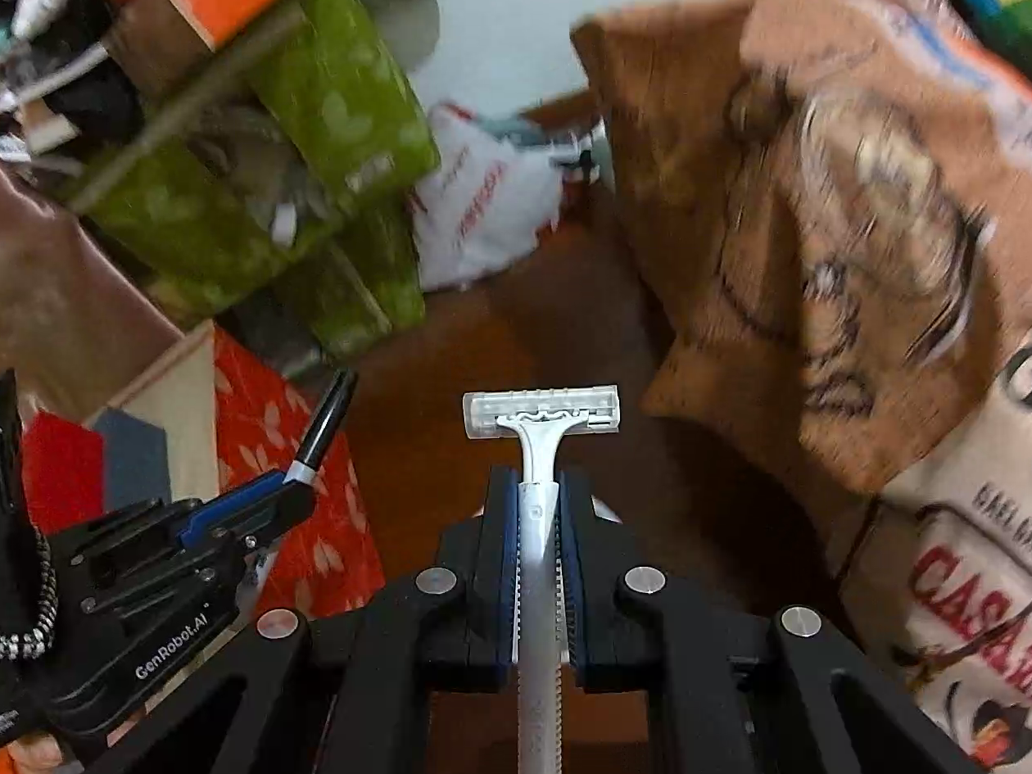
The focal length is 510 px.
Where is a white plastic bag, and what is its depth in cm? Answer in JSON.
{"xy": [482, 214], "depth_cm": 82.1}
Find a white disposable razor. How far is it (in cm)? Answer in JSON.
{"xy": [540, 417], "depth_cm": 13.4}
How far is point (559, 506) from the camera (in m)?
0.11
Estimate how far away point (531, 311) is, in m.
0.84
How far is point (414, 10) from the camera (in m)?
0.78
